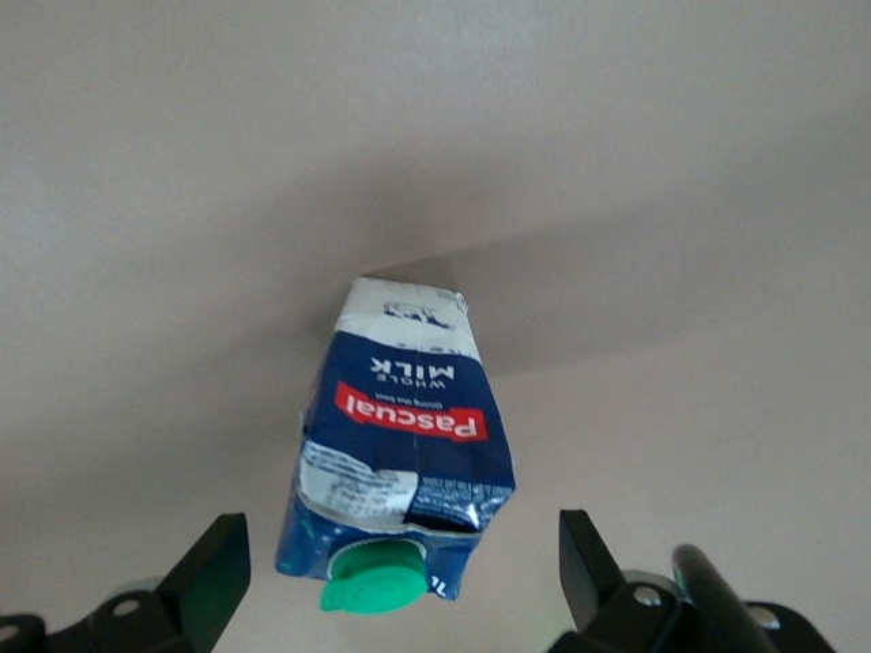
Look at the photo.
the milk width estimate ... 7.0 cm.
the milk depth ... 18.3 cm.
